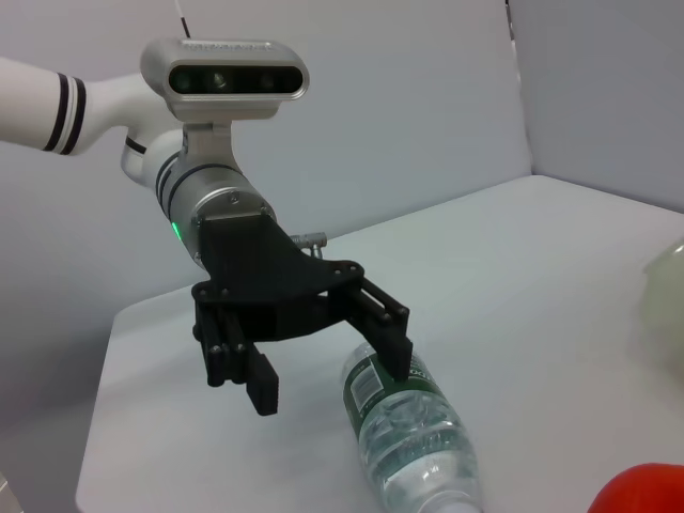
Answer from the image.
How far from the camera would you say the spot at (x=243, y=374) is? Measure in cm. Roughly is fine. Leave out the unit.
26
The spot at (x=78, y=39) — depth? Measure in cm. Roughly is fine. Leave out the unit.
73
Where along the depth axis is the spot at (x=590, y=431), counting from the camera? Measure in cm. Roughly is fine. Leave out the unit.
39
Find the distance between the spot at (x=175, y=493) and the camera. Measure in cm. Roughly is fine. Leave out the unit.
43
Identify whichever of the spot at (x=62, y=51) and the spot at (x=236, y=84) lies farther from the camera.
spot at (x=62, y=51)
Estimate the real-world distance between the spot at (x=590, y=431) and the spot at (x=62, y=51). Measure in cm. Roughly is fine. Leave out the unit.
67
